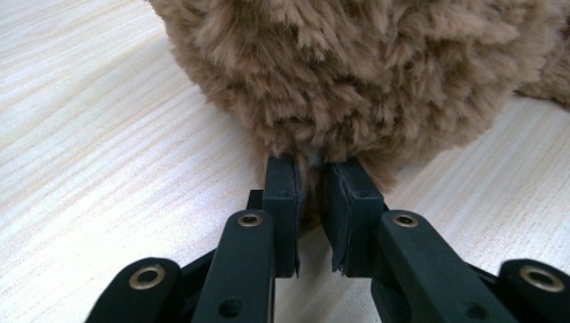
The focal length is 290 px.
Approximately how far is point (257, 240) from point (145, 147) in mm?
91

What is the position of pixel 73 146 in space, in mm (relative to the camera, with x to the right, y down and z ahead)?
(-96, -7, 130)

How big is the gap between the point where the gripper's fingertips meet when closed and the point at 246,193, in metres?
0.03

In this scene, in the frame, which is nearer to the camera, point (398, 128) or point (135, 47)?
point (398, 128)

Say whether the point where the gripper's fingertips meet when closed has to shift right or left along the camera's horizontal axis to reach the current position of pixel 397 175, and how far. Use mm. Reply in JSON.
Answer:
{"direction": "right", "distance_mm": 35}

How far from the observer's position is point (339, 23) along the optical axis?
0.07 metres

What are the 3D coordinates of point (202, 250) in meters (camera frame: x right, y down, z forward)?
(-0.030, 0.032, 0.104)

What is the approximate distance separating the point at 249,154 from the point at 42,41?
0.503 ft

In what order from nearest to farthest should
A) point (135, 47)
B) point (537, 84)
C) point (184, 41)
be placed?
1. point (184, 41)
2. point (537, 84)
3. point (135, 47)

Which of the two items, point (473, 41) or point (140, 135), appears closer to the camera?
point (473, 41)

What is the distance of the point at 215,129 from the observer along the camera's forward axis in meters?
0.13

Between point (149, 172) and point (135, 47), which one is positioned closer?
point (149, 172)

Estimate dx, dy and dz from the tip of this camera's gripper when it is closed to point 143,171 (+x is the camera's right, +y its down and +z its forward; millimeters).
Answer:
(-69, -3, 9)

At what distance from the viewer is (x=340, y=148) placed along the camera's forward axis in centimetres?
8.5

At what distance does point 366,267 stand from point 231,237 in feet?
0.12

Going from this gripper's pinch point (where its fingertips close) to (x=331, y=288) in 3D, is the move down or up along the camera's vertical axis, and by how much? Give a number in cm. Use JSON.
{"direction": "down", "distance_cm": 3.5}

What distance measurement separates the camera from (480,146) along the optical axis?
12.3 centimetres

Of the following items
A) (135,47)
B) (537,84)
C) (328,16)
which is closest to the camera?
(328,16)

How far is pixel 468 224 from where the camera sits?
10.6cm

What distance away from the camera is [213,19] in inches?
2.71

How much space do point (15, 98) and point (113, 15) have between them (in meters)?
0.08

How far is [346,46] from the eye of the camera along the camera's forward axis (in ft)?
0.22

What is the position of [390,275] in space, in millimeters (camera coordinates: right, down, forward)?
(24, 26, 66)

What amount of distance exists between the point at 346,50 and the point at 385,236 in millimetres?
44

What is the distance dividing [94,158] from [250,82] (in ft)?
0.30

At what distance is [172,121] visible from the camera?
0.446 ft

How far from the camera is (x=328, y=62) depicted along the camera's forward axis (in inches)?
2.75
